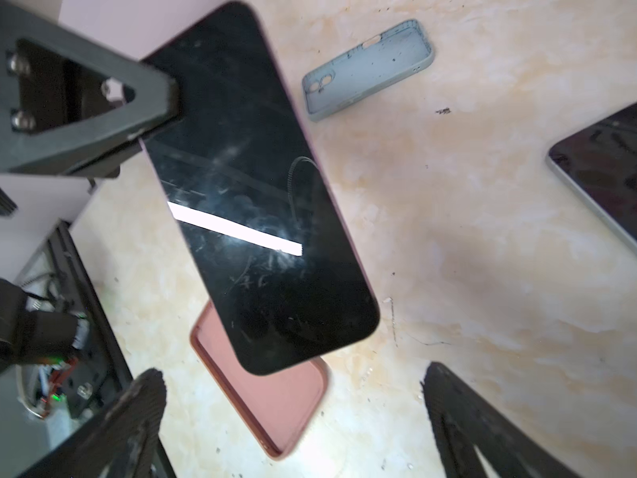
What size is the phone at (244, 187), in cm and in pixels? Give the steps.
True span ≈ 14.3 cm
Edge pixels: (180, 35), (316, 356)
Span in pixels = √((316 - 180)² + (356 - 35)²) = 349 px
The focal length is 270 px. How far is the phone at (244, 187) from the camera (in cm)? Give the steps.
Distance = focal length × true span / span in pixels = 270 × 14.3 / 349 = 11.1 cm
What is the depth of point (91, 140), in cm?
11.5
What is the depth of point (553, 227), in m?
0.188
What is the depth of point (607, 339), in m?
0.157
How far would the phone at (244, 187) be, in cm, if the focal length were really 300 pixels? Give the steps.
Distance = focal length × true span / span in pixels = 300 × 14.3 / 349 = 12.3 cm
